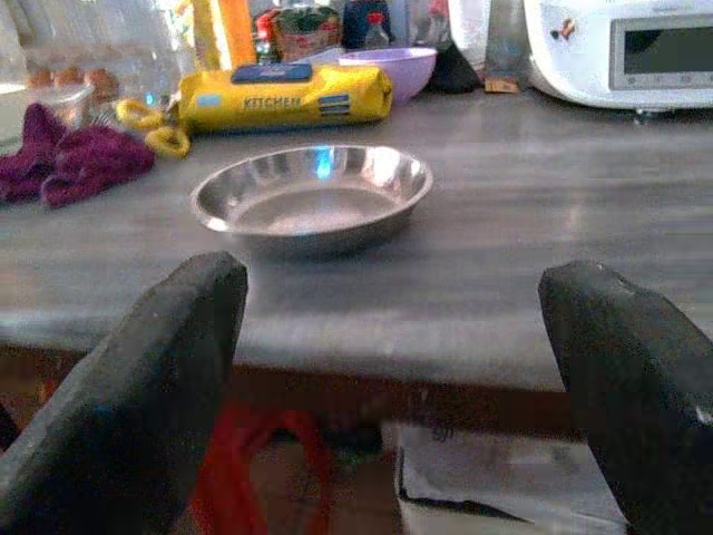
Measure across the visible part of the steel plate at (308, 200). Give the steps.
Actual span ~ 14.6 cm
Edges: (197, 218), (432, 182)
Apparent span = sqrt((432 - 197)**2 + (218 - 182)**2) = 238 px
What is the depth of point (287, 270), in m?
0.264
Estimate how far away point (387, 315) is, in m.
0.221
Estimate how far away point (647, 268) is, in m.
0.239
